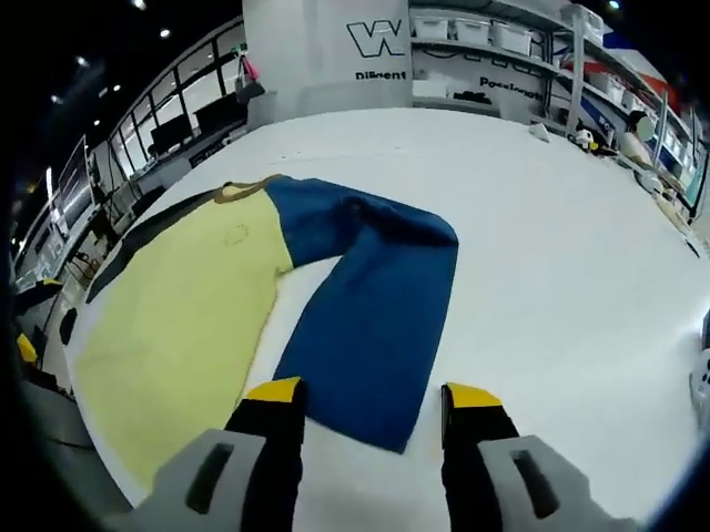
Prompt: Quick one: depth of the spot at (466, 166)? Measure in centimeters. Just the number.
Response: 30.7

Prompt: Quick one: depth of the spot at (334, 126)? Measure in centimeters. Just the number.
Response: 56.2

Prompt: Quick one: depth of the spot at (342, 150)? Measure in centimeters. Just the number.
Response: 39.2

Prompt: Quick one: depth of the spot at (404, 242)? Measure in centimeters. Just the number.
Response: 19.3

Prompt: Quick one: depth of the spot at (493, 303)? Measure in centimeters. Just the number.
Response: 15.2

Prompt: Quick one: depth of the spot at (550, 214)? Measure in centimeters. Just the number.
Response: 21.9

